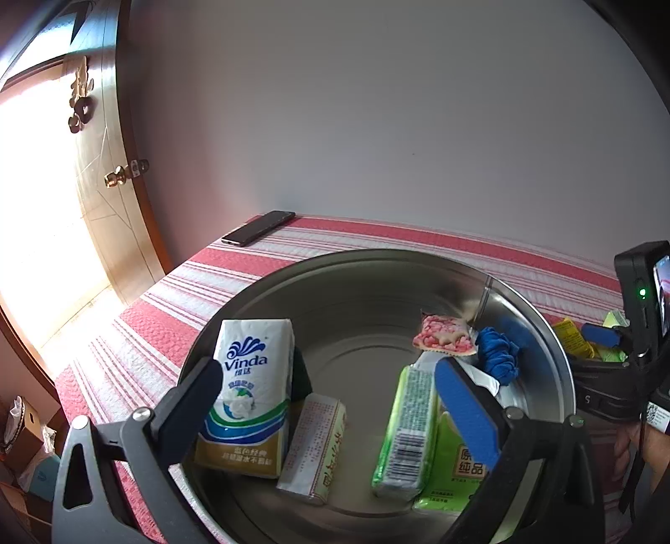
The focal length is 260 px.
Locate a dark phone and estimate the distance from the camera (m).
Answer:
[260, 228], 0.478 m

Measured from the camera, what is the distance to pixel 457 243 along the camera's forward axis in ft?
1.25

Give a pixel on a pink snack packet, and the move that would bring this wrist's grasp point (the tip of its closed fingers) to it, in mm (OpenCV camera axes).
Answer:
[444, 339], offset (91, 7, 51)

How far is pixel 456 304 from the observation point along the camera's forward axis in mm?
221

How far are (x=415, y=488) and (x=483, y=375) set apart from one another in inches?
4.23

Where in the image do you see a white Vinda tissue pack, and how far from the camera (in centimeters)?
[251,389], 13.2 centimeters

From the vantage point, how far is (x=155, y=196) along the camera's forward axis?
73.2cm

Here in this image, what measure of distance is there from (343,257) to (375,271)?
34 millimetres

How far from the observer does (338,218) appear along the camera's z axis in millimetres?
505

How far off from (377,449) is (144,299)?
383 mm

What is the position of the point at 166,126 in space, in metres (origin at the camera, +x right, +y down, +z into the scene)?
(-0.482, -0.476, 0.540)

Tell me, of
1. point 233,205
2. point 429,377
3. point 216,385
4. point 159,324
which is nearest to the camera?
point 216,385

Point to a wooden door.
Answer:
(109, 168)

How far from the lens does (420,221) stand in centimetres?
44.9

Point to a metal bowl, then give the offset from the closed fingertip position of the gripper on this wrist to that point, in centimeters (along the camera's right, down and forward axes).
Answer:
(377, 256), offset (4.8, -6.3, 11.3)

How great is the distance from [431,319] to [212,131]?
2.083 ft

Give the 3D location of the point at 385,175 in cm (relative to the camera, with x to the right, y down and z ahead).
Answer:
(10.5, -20.2, 42.6)

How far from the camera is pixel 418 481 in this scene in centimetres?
8.3

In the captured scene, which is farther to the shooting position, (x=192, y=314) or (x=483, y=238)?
(x=483, y=238)

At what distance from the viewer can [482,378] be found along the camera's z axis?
152mm

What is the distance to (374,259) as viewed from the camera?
24.4 centimetres

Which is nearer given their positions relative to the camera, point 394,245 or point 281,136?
point 394,245
